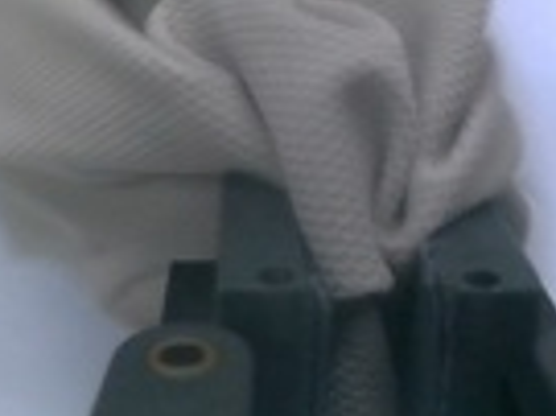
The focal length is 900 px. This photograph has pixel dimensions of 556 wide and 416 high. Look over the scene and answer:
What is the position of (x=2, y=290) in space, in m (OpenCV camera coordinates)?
(-0.049, 0.015, 0.160)

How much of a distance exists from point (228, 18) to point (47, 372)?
0.077m

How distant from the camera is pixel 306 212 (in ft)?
0.297

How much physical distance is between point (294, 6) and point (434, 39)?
0.059 ft

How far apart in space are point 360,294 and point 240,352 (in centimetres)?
2.1

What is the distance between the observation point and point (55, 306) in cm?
15.8

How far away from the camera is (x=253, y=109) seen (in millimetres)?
99

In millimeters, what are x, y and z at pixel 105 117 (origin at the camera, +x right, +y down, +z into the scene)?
(-21, -11, 106)

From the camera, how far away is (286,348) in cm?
7.6

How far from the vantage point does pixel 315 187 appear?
9.1 centimetres

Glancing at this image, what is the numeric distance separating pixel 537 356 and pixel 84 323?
0.101 metres

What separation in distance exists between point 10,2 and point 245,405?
8.1cm

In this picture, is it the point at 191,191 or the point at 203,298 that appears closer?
the point at 203,298

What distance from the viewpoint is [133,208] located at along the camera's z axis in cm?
11.2

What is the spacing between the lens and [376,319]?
3.50 inches

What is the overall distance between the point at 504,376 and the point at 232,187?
35mm

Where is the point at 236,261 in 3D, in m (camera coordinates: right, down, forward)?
(-0.004, 0.005, 0.080)

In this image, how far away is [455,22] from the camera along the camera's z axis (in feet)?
0.360

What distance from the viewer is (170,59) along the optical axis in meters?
0.102
